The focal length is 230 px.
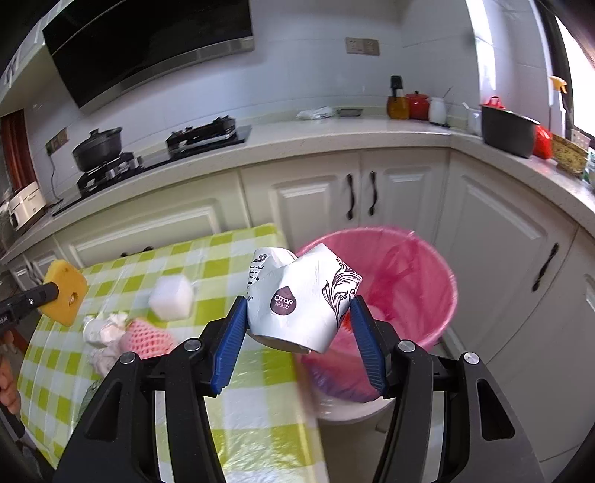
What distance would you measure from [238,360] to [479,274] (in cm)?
64.9

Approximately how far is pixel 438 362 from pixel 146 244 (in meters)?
0.693

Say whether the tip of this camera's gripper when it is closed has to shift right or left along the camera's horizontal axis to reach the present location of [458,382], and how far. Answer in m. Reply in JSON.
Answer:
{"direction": "right", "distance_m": 0.053}

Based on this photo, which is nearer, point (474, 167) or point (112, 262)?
point (474, 167)

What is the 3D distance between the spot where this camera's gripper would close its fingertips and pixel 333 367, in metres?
0.160

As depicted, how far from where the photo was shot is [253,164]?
49.0 centimetres

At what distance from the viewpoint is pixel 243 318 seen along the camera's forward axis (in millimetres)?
100

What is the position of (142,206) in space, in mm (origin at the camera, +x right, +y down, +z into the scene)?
(-406, -104, 488)

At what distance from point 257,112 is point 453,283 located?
0.997 m

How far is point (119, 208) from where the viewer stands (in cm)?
47.3

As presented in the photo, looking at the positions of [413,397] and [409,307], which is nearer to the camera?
[413,397]

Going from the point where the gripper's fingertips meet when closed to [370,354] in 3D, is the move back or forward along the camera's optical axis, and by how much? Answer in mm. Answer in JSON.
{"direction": "back", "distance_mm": 52}

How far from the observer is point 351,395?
0.786 feet

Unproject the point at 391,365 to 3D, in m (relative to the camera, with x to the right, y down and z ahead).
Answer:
(0.031, 0.041, 0.066)

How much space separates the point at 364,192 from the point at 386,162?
10.2 centimetres

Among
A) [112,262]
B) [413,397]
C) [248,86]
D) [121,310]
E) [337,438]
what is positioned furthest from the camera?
[248,86]

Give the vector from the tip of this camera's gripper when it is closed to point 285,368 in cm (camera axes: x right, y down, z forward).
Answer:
(-1.8, 12.3, 13.9)

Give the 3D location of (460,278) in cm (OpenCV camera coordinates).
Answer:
(52.1, 10.4, 60.4)

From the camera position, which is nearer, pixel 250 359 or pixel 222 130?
pixel 250 359

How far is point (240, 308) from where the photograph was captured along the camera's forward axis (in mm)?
101

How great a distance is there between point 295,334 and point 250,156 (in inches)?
17.26

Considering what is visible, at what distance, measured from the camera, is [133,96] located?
702 millimetres

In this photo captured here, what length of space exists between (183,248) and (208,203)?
0.129 meters

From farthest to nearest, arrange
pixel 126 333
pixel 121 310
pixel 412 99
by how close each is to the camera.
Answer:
pixel 412 99, pixel 121 310, pixel 126 333

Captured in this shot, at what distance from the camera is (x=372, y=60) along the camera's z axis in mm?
791

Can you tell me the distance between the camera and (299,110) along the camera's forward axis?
91.9 centimetres

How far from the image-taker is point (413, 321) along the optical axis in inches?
14.29
